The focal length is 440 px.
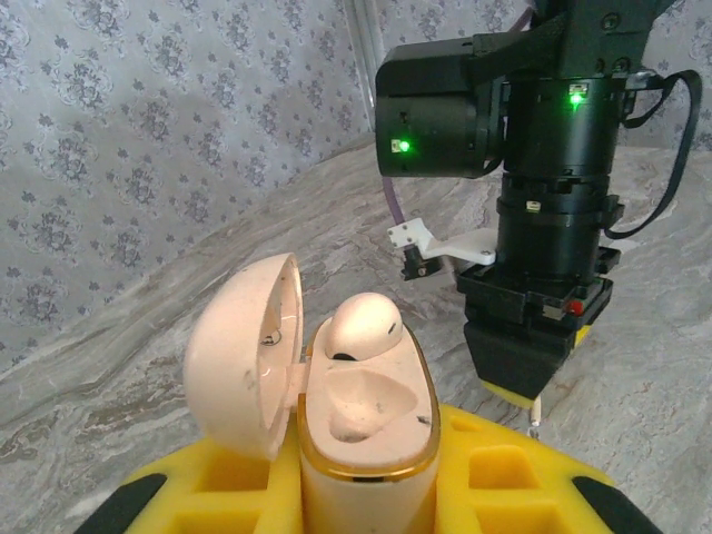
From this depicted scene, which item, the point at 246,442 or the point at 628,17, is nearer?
the point at 246,442

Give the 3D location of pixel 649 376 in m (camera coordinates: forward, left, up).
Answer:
(0.304, -0.203, -0.077)

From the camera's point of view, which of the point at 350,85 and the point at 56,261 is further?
the point at 350,85

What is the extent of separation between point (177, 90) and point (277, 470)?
63.2cm

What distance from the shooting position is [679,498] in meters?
0.241

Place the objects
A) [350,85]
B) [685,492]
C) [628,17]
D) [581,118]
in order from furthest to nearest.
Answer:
1. [350,85]
2. [685,492]
3. [581,118]
4. [628,17]

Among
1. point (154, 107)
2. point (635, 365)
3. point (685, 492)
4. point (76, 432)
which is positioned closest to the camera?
point (685, 492)

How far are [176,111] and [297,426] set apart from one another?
2.032 feet

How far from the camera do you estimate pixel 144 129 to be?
56.4 centimetres

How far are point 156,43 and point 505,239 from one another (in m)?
0.531

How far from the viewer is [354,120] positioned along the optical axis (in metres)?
0.856

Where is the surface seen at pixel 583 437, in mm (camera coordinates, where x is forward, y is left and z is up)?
(280, -144, -110)

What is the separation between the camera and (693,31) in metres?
0.531

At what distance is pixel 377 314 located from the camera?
0.281 ft

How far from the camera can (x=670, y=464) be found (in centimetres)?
25.6

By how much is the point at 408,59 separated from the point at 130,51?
0.469 metres

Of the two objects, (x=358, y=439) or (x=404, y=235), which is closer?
(x=358, y=439)

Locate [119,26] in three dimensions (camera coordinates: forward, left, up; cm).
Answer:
(51.8, 29.0, 29.0)

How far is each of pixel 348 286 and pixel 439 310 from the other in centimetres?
10.7

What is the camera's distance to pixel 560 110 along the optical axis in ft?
0.689

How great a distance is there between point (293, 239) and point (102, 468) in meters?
0.323

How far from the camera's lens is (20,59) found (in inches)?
17.97

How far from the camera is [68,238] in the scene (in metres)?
0.524
